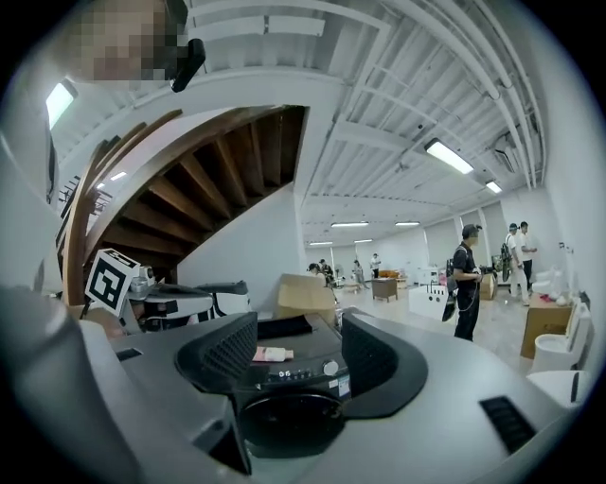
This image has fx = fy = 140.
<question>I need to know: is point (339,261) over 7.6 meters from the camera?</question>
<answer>Nope</answer>
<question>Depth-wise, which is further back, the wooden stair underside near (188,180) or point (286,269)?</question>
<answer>Point (286,269)</answer>
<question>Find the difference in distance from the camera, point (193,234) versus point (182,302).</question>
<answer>1.33 meters</answer>
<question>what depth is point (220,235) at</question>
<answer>1.77 meters</answer>
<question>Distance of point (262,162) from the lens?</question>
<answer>1.43 meters</answer>
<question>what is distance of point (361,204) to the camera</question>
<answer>3.27 meters</answer>
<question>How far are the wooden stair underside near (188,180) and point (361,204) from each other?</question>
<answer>3.36 meters</answer>
